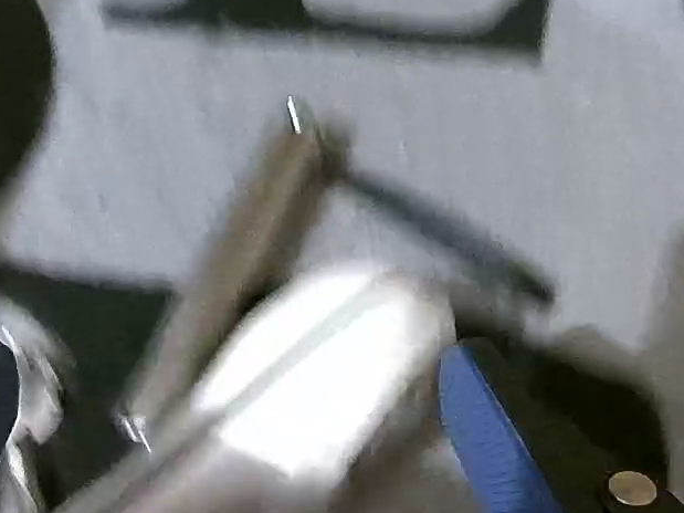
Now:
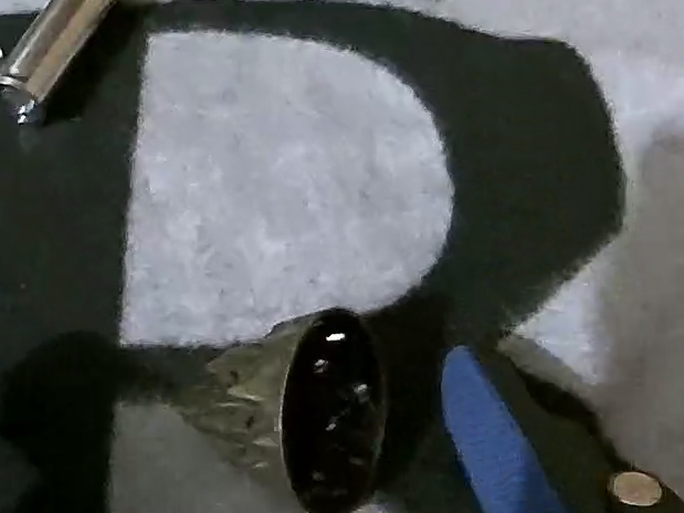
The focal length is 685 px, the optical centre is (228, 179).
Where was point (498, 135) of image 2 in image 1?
hidden
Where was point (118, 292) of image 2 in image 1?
out of view
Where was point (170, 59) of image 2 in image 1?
hidden
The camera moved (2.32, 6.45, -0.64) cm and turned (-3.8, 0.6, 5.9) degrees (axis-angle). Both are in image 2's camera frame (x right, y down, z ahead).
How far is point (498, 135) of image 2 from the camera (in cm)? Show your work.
In image 1: hidden, so can't triangulate
Depth by eye ≈ 14.9 cm
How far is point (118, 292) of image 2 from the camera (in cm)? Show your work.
In image 1: out of view, so can't triangulate
Depth by eye ≈ 13.3 cm
